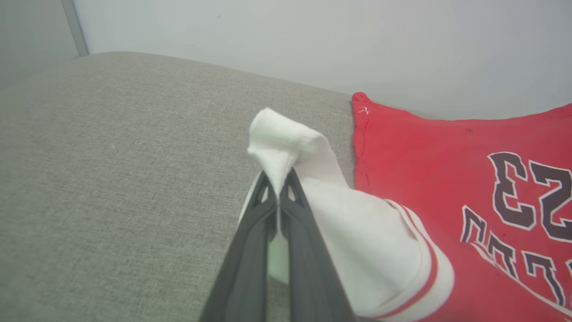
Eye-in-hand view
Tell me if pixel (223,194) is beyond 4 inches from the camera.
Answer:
Yes
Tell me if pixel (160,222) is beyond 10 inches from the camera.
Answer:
No
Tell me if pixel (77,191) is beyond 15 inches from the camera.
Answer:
No
